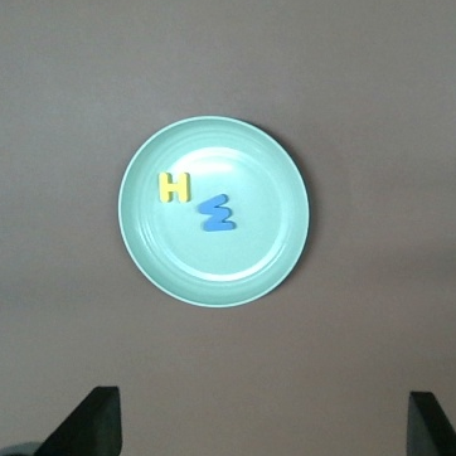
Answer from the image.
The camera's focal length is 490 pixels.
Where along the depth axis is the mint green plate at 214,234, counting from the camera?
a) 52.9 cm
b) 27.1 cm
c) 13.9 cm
a)
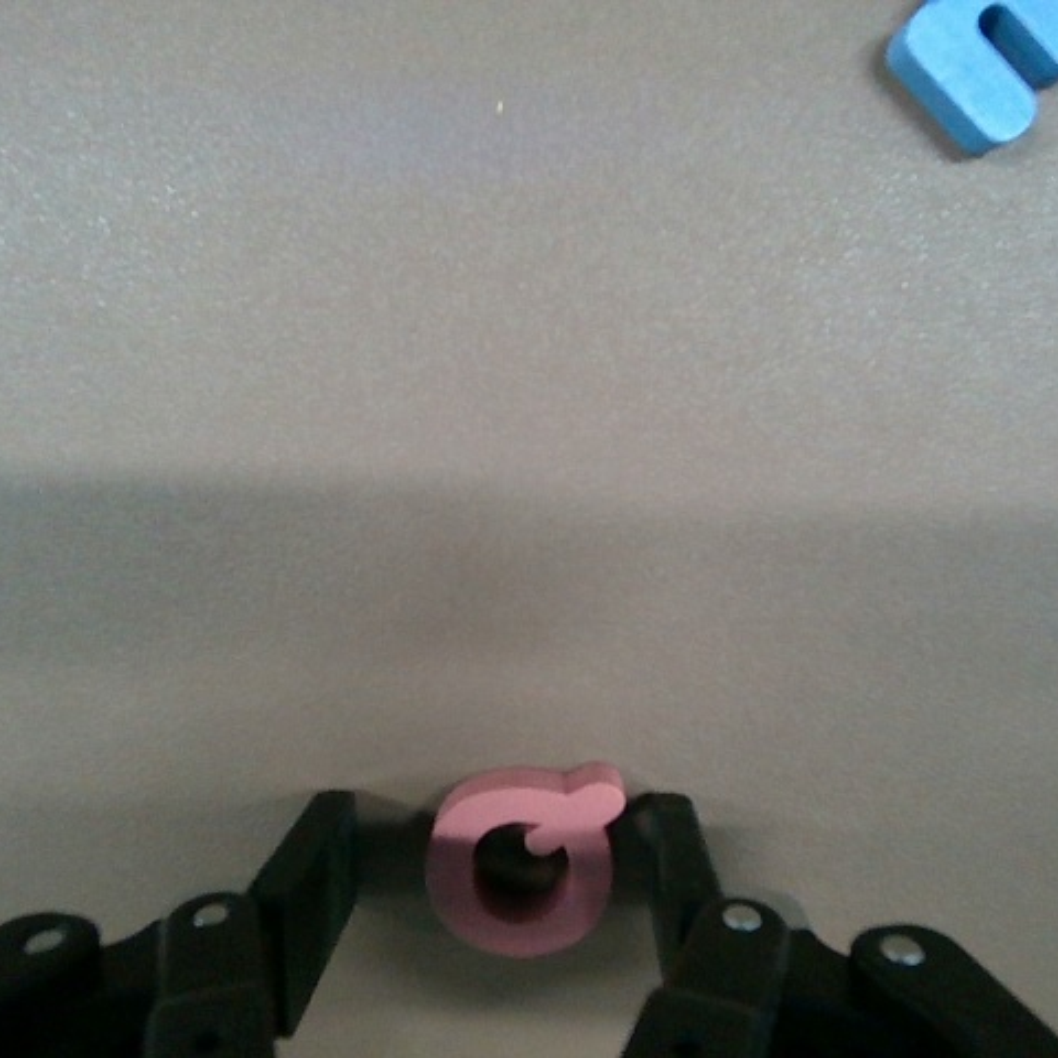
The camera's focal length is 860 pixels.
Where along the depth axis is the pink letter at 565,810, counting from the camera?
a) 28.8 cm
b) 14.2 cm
b)
